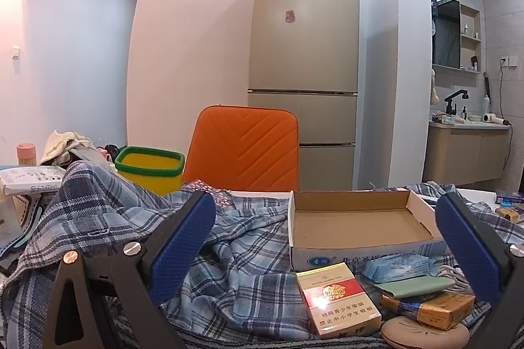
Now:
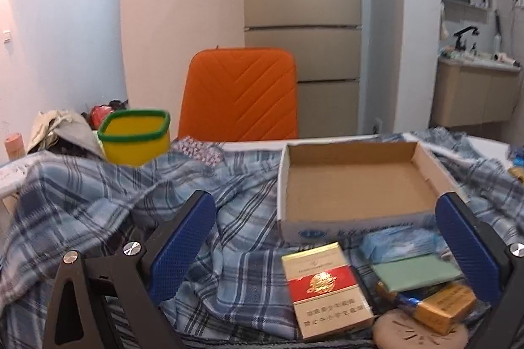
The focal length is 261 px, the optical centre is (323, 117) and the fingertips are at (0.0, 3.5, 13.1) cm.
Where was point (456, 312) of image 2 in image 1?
[455, 308]
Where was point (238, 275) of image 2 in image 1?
[252, 293]
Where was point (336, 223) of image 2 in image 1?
[341, 251]
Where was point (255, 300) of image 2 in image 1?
[269, 315]
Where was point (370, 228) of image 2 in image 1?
[372, 256]
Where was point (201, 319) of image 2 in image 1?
[216, 330]
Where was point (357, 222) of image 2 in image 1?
[360, 250]
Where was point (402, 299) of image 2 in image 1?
[404, 306]
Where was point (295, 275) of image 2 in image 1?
[308, 286]
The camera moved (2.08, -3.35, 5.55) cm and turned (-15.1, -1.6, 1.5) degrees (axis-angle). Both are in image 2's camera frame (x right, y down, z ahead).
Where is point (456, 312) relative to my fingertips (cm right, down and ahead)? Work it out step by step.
Same point in image 1: (455, 308)
Lens distortion: noticeable, but triangulation still works here
With the camera's turn undone = (455, 308) rotated by (15.1, 1.6, -1.5) degrees = (449, 216)
Shift in y = 216 - 312 = -96 px
Pixels from centre = 216 - 117 = 99 px
Depth = (focal length * move down - pixels from centre * move ahead) / shift = (261 * (-3.35) - 99 * 5.55) / (-96) = (-874.35 - 549.45) / (-96) = -1423.8 / (-96) = 14.8 cm
Right of the camera ≈ 10.9 cm
Down from the camera ≈ 16.0 cm
From the fingertips = (right, down, depth) - fingertips = (10.9, 16.0, 14.8) - (0.0, 3.5, 13.1) = (10.9, 12.5, 1.7) cm
Between the fingers? no
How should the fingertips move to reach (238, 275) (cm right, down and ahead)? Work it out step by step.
Same point in image 1: (252, 293)
Lens distortion: too large to triangulate
Depth ≈ 22.4 cm
Right of the camera ≈ -8.8 cm
Down from the camera ≈ 16.4 cm
From the fingertips = (right, down, depth) - fingertips = (-8.8, 16.4, 22.4) - (0.0, 3.5, 13.1) = (-8.8, 12.9, 9.3) cm
Between the fingers? no
